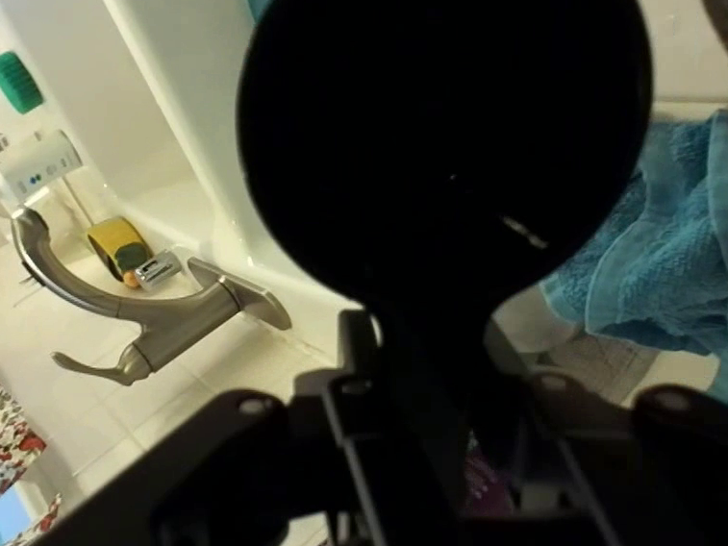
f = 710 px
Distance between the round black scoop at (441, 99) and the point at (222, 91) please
31.3in.
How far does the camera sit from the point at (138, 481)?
3.9in.
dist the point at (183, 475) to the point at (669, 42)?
11.0in.
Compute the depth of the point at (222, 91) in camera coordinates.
34.7in.
